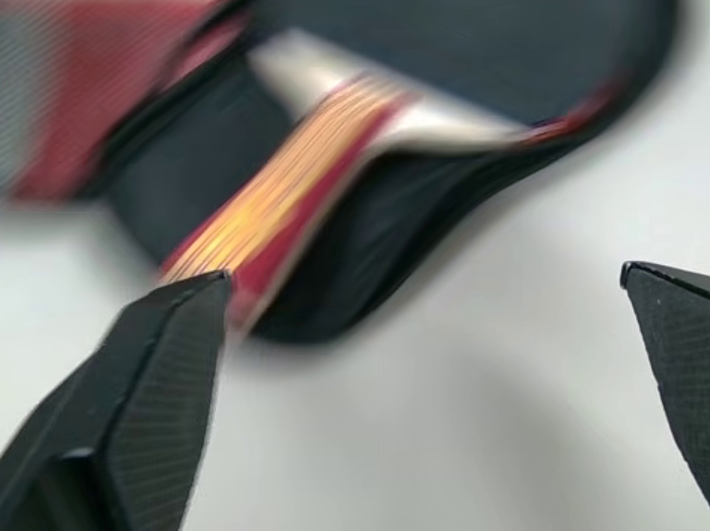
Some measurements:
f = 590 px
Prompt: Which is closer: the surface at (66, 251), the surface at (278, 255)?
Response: the surface at (278, 255)

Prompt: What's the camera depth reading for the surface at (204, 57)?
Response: approx. 24.2 centimeters

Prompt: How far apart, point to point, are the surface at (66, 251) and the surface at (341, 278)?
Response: approx. 10.0 centimeters

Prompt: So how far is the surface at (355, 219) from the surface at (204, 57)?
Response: approx. 10.5 centimeters

